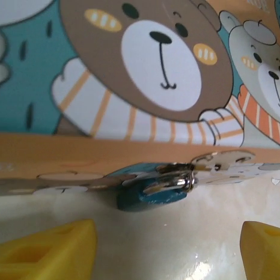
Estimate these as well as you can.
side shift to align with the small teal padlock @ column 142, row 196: Left by 1 cm.
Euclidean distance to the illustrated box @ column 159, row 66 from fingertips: 6 cm.
